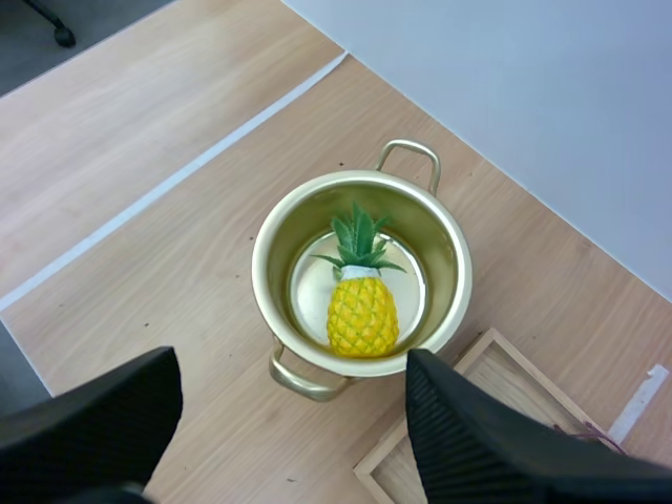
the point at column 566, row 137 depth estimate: 34 centimeters
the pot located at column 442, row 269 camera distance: 33 centimeters
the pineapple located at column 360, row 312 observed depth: 31 centimeters
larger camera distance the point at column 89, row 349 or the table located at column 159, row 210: the table located at column 159, row 210
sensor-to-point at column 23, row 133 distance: 43 centimeters
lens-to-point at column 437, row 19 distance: 36 centimeters
